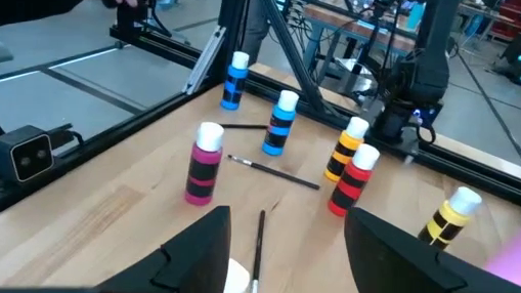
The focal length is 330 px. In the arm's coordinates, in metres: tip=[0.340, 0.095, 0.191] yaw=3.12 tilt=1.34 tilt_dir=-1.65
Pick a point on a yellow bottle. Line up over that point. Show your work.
Yellow bottle: pixel (351, 137)
Spot straight below the gripper: below the image
Offset right in the image ~ 0.150 m
Offset up in the image ~ 0.328 m
Image right, in the arm's axes = (cos(yaw), sin(yaw)) = (cos(3.12), sin(3.12)) = (-1.000, 0.022)
Image up, in the arm's axes = (-sin(yaw), cos(yaw)) = (-0.022, -1.000)
Move = offset right * image right + offset up * image up = 0.150 * (-1.000, 0.022) + 0.328 * (-0.022, -1.000) = (-0.157, -0.325) m
Goal = tip + move = (0.340, 0.095) + (-0.157, -0.325) = (0.183, -0.230) m
Length of the move = sqrt((-0.157)**2 + (-0.325)**2) = 0.361 m
Lined up before moving (within 0.02 m)? 0.361 >= 0.02, so no
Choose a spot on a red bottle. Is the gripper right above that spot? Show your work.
Red bottle: pixel (356, 175)
Spot straight below the gripper: below the image
Offset right in the image ~ 0.145 m
Offset up in the image ~ 0.253 m
Image right, in the arm's axes = (cos(yaw), sin(yaw)) = (cos(3.12), sin(3.12)) = (-1.000, 0.022)
Image up, in the arm's axes = (-sin(yaw), cos(yaw)) = (-0.022, -1.000)
Move = offset right * image right + offset up * image up = 0.145 * (-1.000, 0.022) + 0.253 * (-0.022, -1.000) = (-0.151, -0.250) m
Goal = tip + move = (0.340, 0.095) + (-0.151, -0.250) = (0.189, -0.155) m
Length of the move = sqrt((-0.151)**2 + (-0.250)**2) = 0.292 m
Lined up (within 0.02 m)? 0.292 >= 0.02, so no
